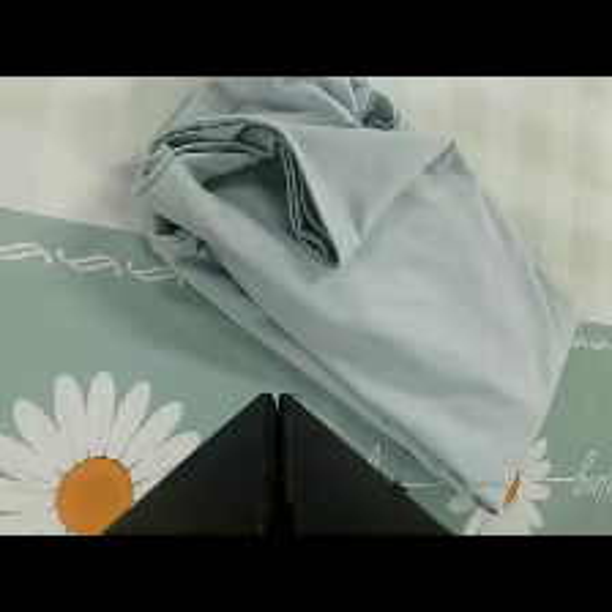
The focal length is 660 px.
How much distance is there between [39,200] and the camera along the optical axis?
310 mm

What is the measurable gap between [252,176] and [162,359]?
0.109 m

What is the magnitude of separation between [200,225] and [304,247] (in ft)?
0.204

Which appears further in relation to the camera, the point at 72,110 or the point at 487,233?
the point at 487,233

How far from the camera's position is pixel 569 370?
1.781ft

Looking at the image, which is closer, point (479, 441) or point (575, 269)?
point (479, 441)

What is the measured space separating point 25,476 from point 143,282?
10.8cm

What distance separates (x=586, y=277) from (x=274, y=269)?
0.339 m

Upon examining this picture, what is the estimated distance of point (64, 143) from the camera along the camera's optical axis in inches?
12.50

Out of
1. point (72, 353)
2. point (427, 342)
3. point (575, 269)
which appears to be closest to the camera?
point (72, 353)

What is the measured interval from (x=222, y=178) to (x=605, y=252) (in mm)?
389

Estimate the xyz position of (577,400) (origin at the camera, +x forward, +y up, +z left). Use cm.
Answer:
(54.8, -7.0, -24.4)

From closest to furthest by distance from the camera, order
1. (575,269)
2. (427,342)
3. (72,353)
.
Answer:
(72,353) → (427,342) → (575,269)

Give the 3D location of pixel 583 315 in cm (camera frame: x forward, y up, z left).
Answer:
(55.6, 0.1, -25.2)

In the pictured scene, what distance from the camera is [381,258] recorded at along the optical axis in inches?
15.50

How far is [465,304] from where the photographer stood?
0.432 meters

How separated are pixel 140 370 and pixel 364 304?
13.1cm

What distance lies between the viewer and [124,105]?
0.335 meters

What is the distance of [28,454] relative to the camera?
30.2 cm

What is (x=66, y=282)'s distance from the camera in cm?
31.6

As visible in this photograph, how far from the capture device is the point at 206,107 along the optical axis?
1.183ft

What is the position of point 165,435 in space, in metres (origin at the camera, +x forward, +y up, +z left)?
(0.340, -0.062, 0.062)
